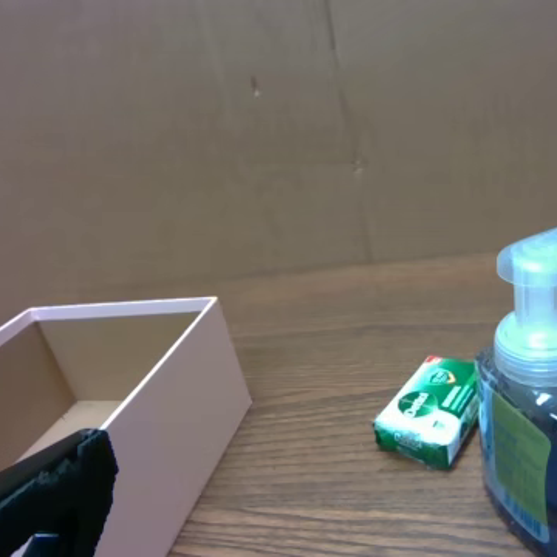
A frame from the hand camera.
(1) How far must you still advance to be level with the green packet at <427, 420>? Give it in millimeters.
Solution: about 191 mm
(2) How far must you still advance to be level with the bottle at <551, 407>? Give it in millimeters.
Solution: about 105 mm
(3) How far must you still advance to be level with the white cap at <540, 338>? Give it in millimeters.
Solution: about 119 mm
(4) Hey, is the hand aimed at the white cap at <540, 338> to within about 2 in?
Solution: no
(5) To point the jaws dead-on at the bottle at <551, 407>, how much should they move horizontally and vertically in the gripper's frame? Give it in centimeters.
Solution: right: 9.0 cm, down: 7.3 cm
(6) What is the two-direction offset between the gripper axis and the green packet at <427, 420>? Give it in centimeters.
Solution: right: 5.3 cm, down: 15.3 cm
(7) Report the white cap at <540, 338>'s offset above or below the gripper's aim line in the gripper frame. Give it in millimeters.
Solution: down: 46 mm
